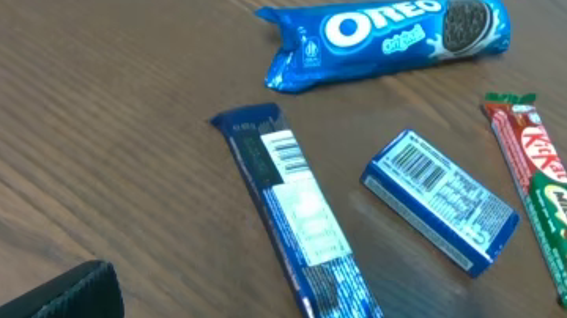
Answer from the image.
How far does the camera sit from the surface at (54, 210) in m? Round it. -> Around 0.24 meters.
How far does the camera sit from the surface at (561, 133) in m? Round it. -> Around 0.33 meters.
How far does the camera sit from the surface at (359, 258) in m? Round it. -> Around 0.25 meters.
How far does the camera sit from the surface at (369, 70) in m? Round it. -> Around 0.31 meters.
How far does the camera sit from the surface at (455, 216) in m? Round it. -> Around 0.25 meters.
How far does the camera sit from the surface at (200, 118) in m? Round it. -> Around 0.28 meters.
